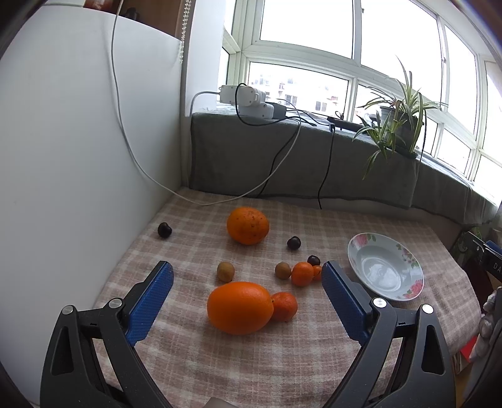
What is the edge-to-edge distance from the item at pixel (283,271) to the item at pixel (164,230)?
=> 195 mm
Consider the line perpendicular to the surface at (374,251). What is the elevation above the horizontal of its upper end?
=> 65°
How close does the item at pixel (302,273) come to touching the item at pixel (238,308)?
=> 75 mm
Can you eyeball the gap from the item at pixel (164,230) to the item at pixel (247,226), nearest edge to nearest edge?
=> 106 mm
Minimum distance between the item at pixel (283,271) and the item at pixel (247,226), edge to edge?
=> 55 mm
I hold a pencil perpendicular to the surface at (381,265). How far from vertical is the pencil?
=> 3°
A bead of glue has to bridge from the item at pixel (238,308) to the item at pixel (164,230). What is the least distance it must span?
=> 176 mm
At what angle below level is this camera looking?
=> 30°
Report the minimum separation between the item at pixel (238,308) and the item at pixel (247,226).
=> 121 mm
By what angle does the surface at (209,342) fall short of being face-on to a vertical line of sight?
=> 0°
